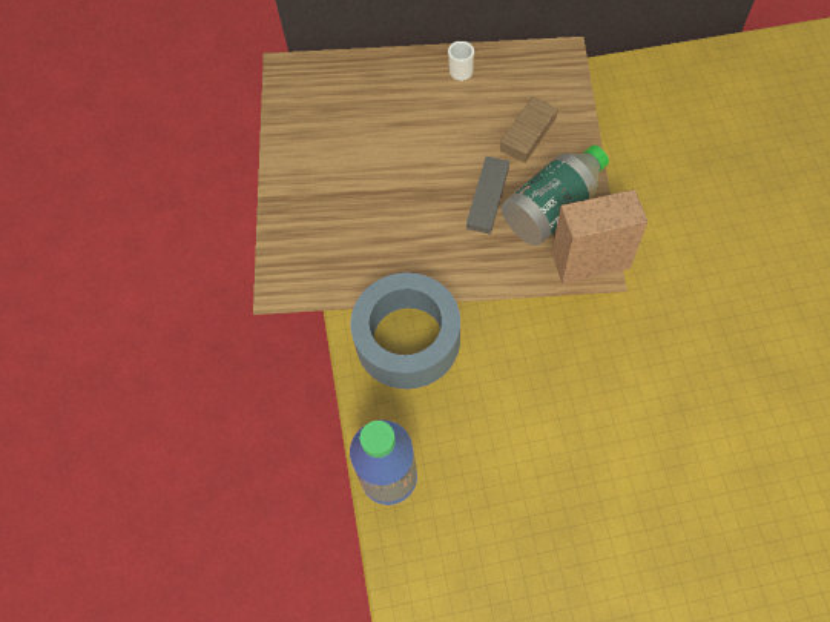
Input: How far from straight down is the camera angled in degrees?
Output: 25
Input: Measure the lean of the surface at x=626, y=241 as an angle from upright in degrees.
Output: 0
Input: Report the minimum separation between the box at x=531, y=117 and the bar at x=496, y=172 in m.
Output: 0.013
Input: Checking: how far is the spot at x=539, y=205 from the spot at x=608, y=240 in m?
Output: 0.091
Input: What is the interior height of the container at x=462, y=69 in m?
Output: 0.032
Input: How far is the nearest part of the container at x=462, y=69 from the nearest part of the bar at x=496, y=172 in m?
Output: 0.128
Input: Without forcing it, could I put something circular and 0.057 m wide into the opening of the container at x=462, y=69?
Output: No
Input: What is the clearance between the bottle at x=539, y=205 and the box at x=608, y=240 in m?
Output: 0.009
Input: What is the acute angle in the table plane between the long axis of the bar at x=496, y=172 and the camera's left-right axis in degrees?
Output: 75
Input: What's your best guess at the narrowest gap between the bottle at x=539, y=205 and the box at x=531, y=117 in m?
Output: 0.036
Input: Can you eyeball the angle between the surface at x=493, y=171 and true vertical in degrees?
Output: 90
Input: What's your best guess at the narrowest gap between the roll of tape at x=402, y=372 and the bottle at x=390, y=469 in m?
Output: 0.065
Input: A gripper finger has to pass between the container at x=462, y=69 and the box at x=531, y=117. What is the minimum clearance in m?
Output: 0.090
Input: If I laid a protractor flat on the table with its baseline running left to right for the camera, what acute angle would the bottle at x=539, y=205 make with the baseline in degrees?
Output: 43
